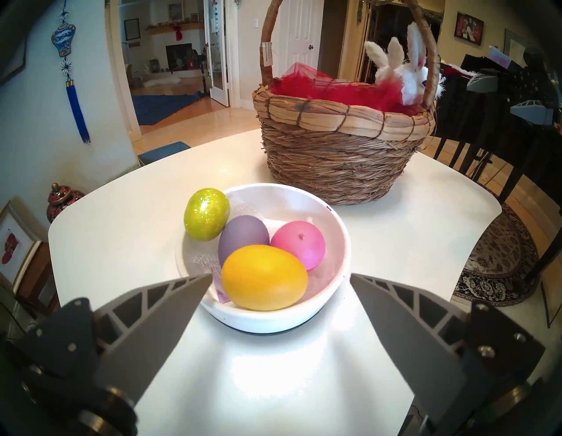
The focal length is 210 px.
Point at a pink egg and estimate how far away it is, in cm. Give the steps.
Position in the image: (299, 238)
Opposite edges: (280, 227), (323, 256)
Span in pixels = sqrt((323 - 280)**2 + (256 - 227)**2) = 52 px
Actual span ~ 3.8 cm
Distance = focal length * actual span / span in pixels = 210 * 3.8 / 52 = 15.3 cm
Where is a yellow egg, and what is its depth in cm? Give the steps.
Position in the image: (262, 277)
Opposite edges: (221, 277), (307, 277)
Span in pixels = 307 - 221 = 86 px
Actual span ~ 5.4 cm
Distance = focal length * actual span / span in pixels = 210 * 5.4 / 86 = 13.2 cm
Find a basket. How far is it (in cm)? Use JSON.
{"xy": [344, 153], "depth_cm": 22.3}
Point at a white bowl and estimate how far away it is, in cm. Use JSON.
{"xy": [278, 205], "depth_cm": 22.7}
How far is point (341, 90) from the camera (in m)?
0.331
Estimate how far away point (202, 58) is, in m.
3.536
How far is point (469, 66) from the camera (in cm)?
96.1
